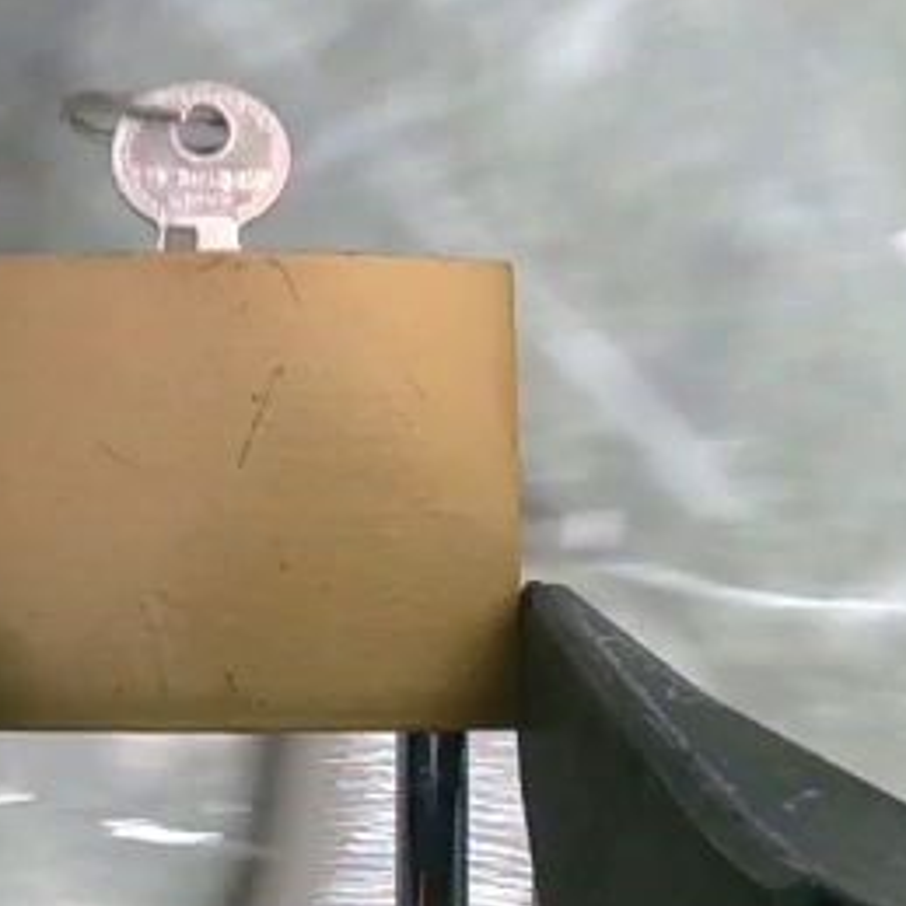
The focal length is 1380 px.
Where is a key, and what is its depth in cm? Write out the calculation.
Pixel: (197, 152)
Endpoints: (113, 166), (288, 166)
Span in pixels = 288 − 113 = 175 px
True span ≈ 1.9 cm
Depth = focal length × true span / span in pixels = 1380 × 1.9 / 175 = 15.0 cm
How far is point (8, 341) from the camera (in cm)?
14.2
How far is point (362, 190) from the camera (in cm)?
26.8
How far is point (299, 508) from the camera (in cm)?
14.0
